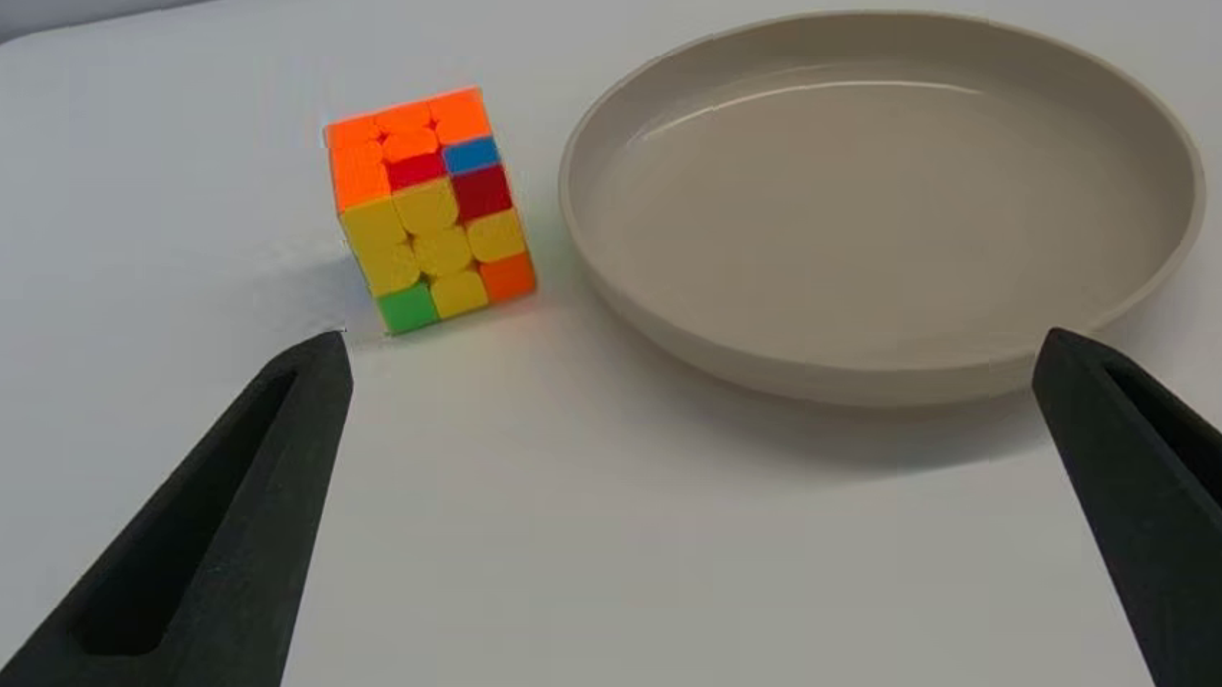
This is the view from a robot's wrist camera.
> Which way, left or right, should the plate at pixel <873, 190> be dragged across the image to reach the cube at pixel <432, 226>?
left
> Is the measured width of the cube at pixel <432, 226> above 3 centimeters? Write 1 for yes and 0 for no.
1
